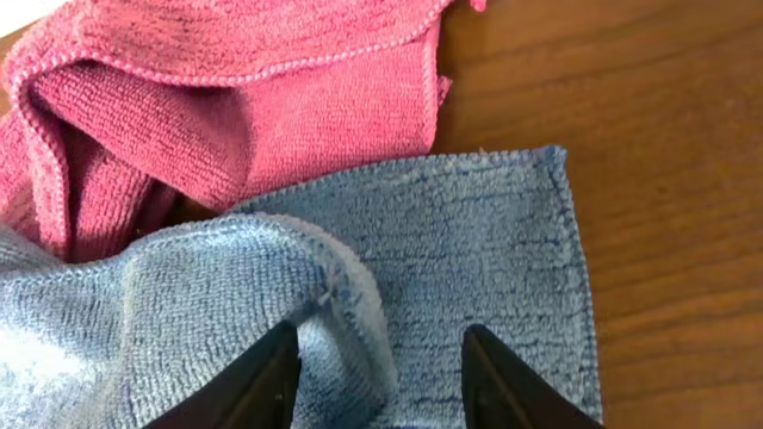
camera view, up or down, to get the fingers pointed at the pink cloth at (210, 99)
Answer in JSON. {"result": "up"}
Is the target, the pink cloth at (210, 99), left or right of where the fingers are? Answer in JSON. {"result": "left"}
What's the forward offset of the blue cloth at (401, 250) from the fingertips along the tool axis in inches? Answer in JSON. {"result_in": 1.2}
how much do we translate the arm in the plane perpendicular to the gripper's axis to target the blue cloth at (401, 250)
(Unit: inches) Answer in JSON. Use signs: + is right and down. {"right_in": 0.3, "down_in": -0.5}
